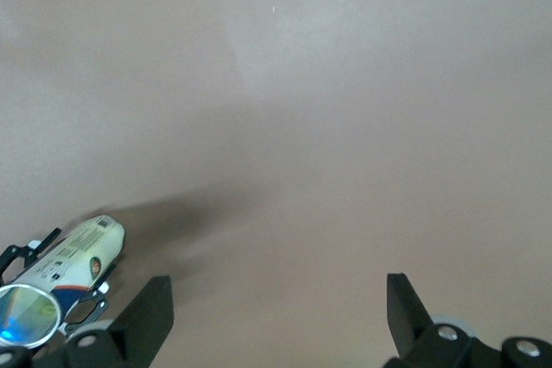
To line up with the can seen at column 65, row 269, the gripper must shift left.
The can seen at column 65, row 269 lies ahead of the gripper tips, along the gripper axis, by 10 inches.
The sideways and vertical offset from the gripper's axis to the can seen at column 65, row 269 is 10 inches to the left and 4 inches down.
